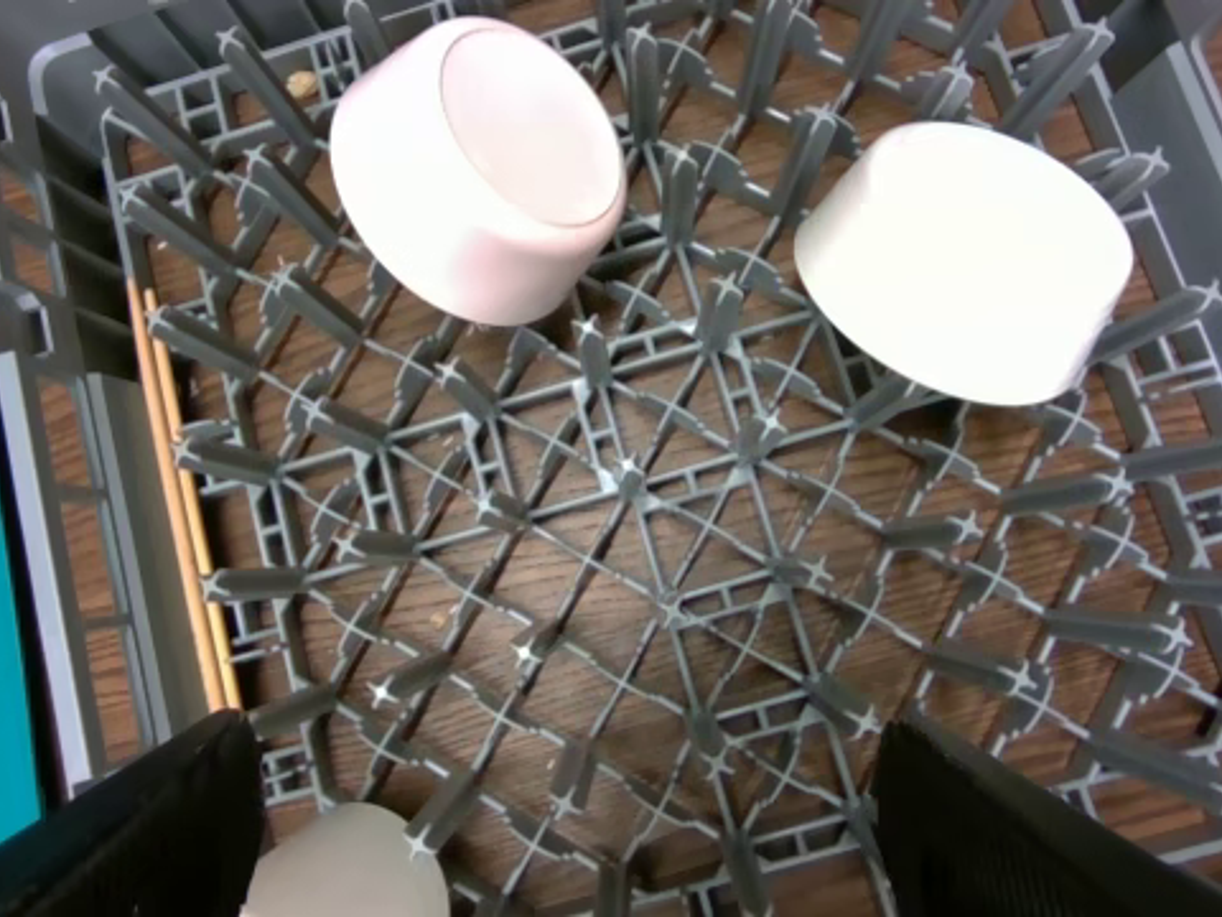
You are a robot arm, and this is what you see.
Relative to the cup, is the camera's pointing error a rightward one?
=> No.
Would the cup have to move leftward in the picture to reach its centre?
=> Yes.
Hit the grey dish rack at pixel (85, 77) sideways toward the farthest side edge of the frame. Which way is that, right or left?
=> Right.
